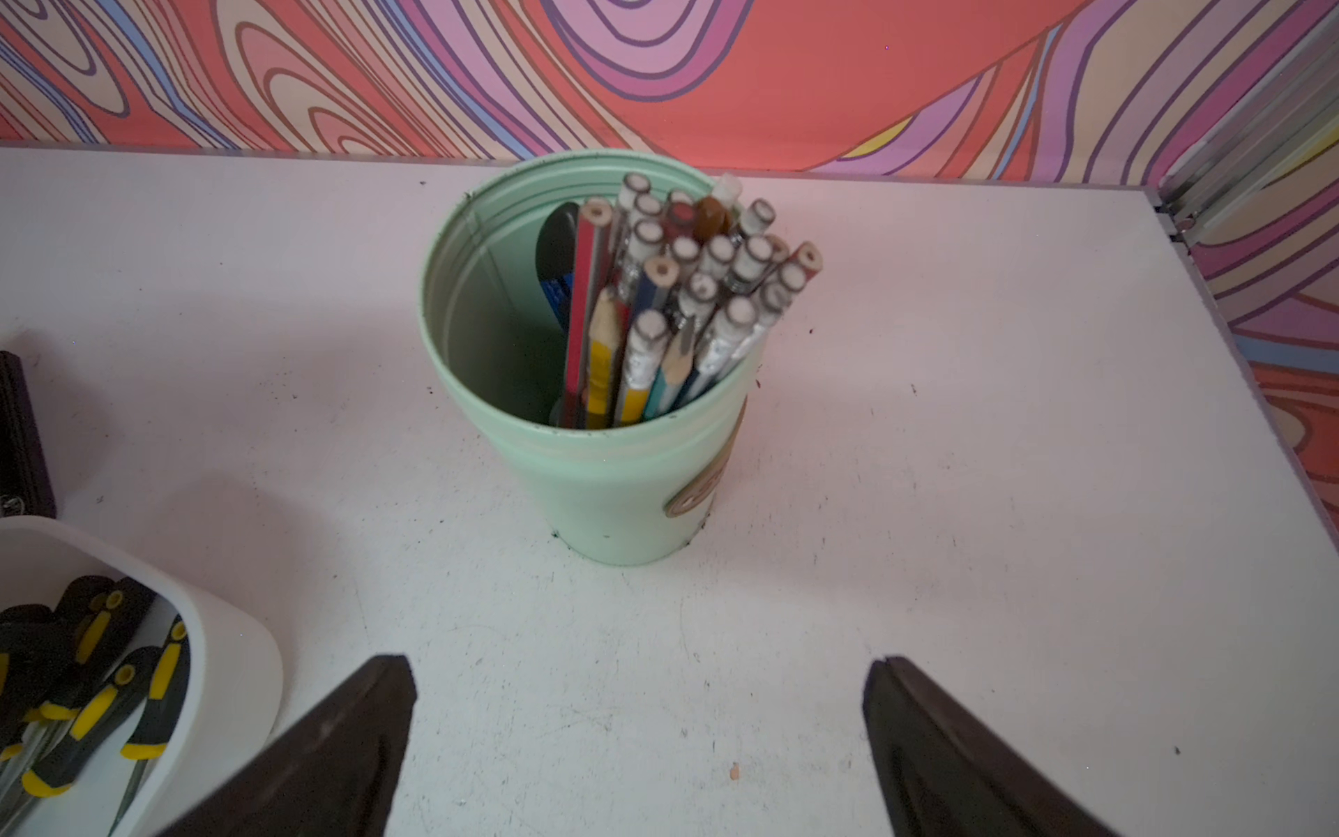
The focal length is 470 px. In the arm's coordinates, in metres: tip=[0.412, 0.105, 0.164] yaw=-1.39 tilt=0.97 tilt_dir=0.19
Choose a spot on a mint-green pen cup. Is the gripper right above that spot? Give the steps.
Mint-green pen cup: at (621, 486)
Spot straight below the gripper: (655, 693)
Gap right in the image: about -0.011 m
Gap up in the image: about 0.052 m
Image right, in the arm's axes = (cos(yaw), sin(yaw)) = (cos(-1.39), sin(-1.39)) = (0.180, -0.984)
Image up, in the arm's axes = (-sin(yaw), cos(yaw)) = (0.984, 0.180)
Move = gap right * image right + gap up * image up = -0.011 * (0.180, -0.984) + 0.052 * (0.984, 0.180) = (0.049, 0.020) m
Target = tip + move = (0.412, 0.105) + (0.049, 0.020) = (0.461, 0.125) m
Distance to move = sqrt(0.049^2 + 0.020^2) = 0.053 m
Lined up (within 0.02 m)? 0.053 >= 0.02, so no
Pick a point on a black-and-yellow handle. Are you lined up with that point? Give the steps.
Black-and-yellow handle: at (123, 690)
Spot straight below the gripper: (655, 693)
Gap right in the image: about -0.260 m
Gap up in the image: about -0.002 m
Image right, in the arm's axes = (cos(yaw), sin(yaw)) = (cos(-1.39), sin(-1.39)) = (0.180, -0.984)
Image up, in the arm's axes = (-sin(yaw), cos(yaw)) = (0.984, 0.180)
Move = gap right * image right + gap up * image up = -0.260 * (0.180, -0.984) + (-0.002) * (0.984, 0.180) = (-0.049, 0.255) m
Target = tip + move = (0.412, 0.105) + (-0.049, 0.255) = (0.363, 0.360) m
Distance to move = sqrt((-0.049)^2 + 0.255^2) = 0.260 m
Lined up (within 0.02 m)? 0.260 >= 0.02, so no
